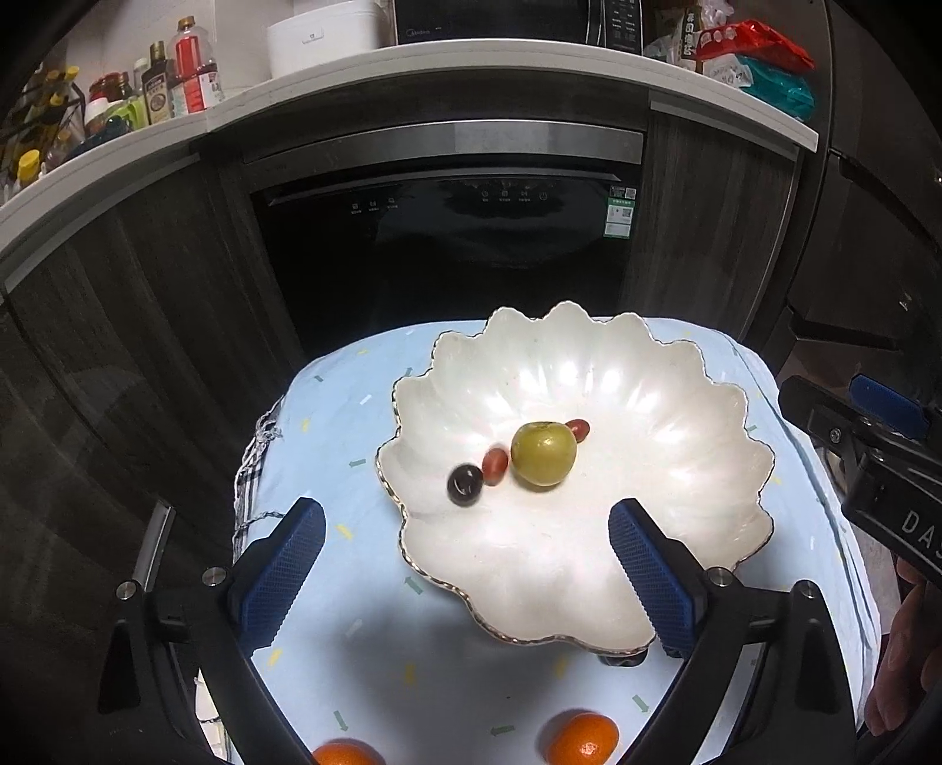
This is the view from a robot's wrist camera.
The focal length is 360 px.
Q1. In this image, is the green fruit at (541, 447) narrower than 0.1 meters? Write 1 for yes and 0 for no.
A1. 1

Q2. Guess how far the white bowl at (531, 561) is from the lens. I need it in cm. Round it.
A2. 22 centimeters

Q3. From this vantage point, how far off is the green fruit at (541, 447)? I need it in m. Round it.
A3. 0.24 meters

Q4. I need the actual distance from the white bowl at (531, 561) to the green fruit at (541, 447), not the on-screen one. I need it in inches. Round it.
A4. 3 inches

